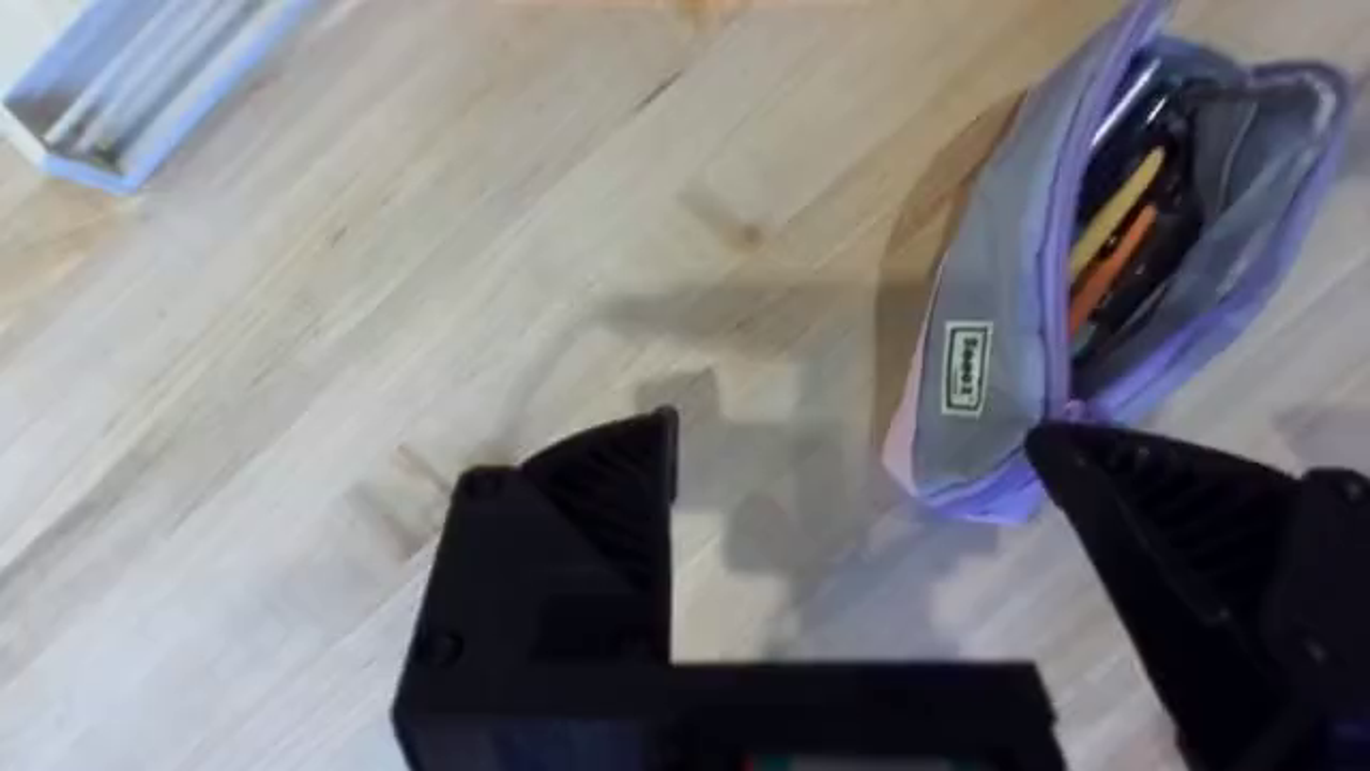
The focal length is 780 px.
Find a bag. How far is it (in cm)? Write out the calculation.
Position in the image: (996, 382)
Opposite edges: (967, 209), (1233, 337)
Apparent size = sqrt((1233 - 967)**2 + (337 - 209)**2) = 295 px
Actual size ~ 11.0 cm
Depth = focal length * actual size / apparent size = 780 * 11.0 / 295 = 29.1 cm
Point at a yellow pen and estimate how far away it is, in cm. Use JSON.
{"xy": [1124, 200], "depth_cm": 32.4}
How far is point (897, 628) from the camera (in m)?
0.372
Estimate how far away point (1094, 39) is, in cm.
30.0
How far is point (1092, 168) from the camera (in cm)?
33.0
